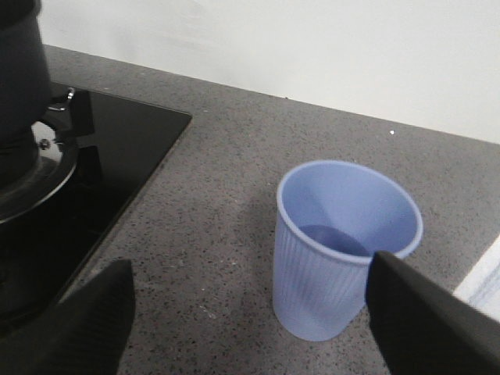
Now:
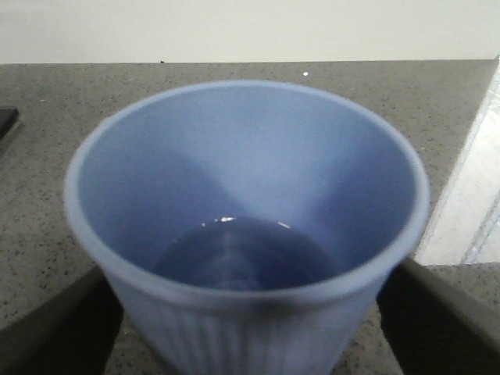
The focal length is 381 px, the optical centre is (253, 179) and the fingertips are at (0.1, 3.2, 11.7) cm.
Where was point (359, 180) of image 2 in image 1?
[395, 226]
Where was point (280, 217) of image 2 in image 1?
[348, 231]
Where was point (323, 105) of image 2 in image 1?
[384, 184]
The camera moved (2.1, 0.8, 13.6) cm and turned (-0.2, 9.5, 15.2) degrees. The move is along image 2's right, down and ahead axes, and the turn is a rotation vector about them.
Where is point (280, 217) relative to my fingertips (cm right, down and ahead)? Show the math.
Match in image 1: (348, 231)
Lens distortion: small, but the parallax is too slight for a reliable depth
Depth ≈ 13.8 cm
Right of the camera = (x − centre x) × depth / focal length = (280 − 253) × 13.8 / 381 = 1.0 cm
Down from the camera = (y − centre y) × depth / focal length = (217 − 179) × 13.8 / 381 = 1.4 cm
From the fingertips = (right, down, depth) − fingertips = (1.0, 1.4, 13.8) − (0.1, 3.2, 11.7) = (0.9, -1.8, 2.1) cm
Between the fingers? no
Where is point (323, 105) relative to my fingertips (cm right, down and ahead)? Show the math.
Match in image 1: (384, 184)
Lens distortion: small
Corrected for the turn = (384, 184) rotated by (0.2, -9.5, -15.2) degrees = (314, 158)
Shift in y = 158 − 105 = 53 px
Pixels from centre = 158 − 179 = -21 px
Depth = (focal length × move down − pixels from centre × move ahead) / shift = (381 × 0.8 − (-21) × 13.6) / 53 = (304.8 − (-285.6)) / 53 = 590.4 / 53 = 11.1 cm
Right of the camera = (x − centre x) × depth / focal length = (323 − 253) × 11.1 / 381 = 2.0 cm
Down from the camera = (y − centre y) × depth / focal length = (105 − 179) × 11.1 / 381 = -2.2 cm
From the fingertips = (right, down, depth) − fingertips = (2.0, -2.2, 11.1) − (0.1, 3.2, 11.7) = (1.9, -5.4, -0.6) cm
Between the fingers? no
